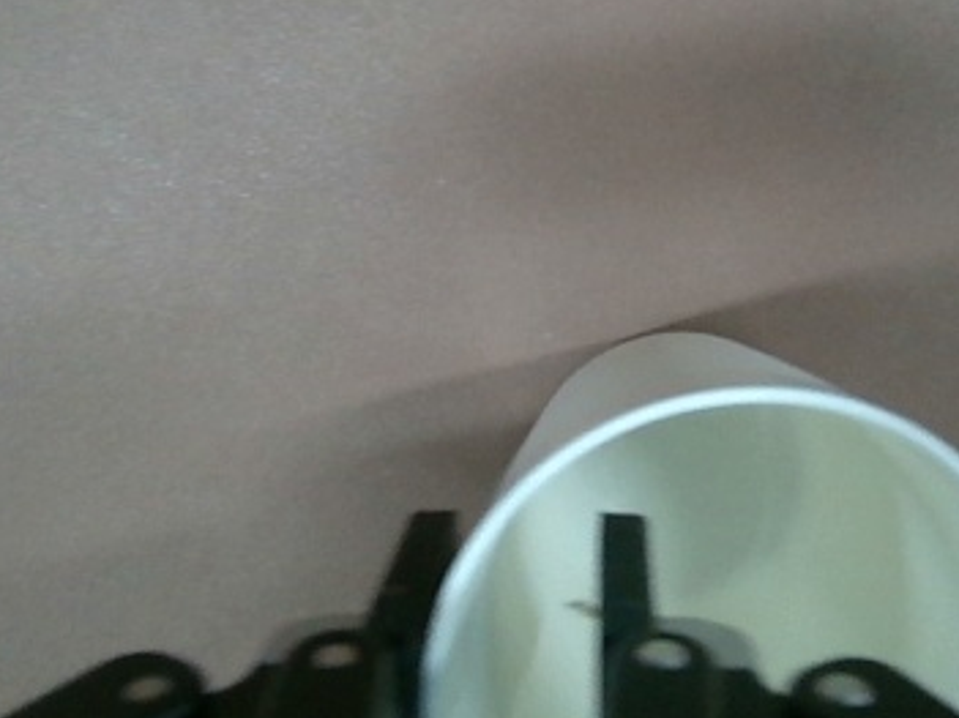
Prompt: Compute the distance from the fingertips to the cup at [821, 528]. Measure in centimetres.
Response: ~6.2 cm

